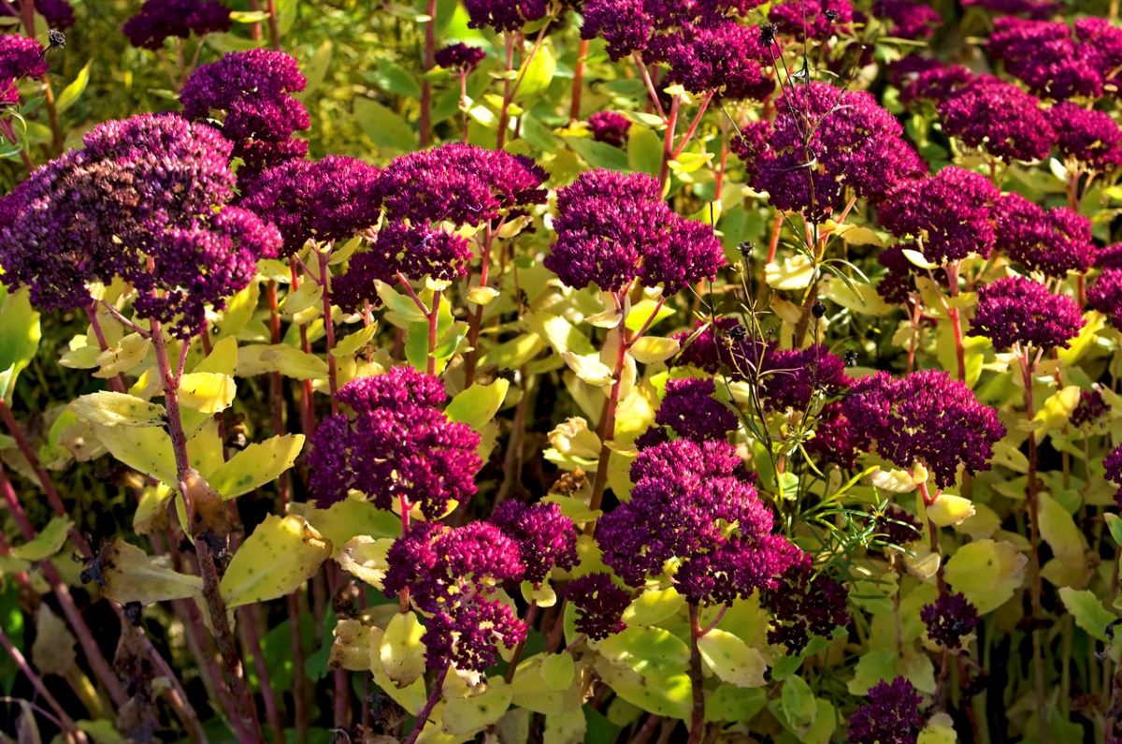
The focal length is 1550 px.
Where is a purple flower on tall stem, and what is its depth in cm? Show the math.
Position in the image: (394, 446)
Edges: (313, 437), (477, 455)
Apparent size = √((477 − 313)² + (455 − 437)²) = 165 px
True size ≈ 8.9 cm
Distance = focal length × true size / apparent size = 1550 × 8.9 / 165 = 83.6 cm
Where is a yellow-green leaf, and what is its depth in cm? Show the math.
Position in the image: (274, 561)
Edges: (222, 596), (315, 532)
Apparent size = √((315 − 222)² + (596 − 532)²) = 113 px
True size ≈ 6.9 cm
Distance = focal length × true size / apparent size = 1550 × 6.9 / 113 = 94.6 cm
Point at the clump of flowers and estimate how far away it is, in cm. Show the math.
Position in the image: (696, 525)
Edges: (633, 496), (787, 568)
Apparent size = √((787 − 633)² + (568 − 496)²) = 170 px
True size ≈ 9.3 cm
Distance = focal length × true size / apparent size = 1550 × 9.3 / 170 = 84.8 cm
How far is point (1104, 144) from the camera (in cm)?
116.0
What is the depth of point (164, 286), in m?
0.81
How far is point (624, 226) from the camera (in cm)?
89.8
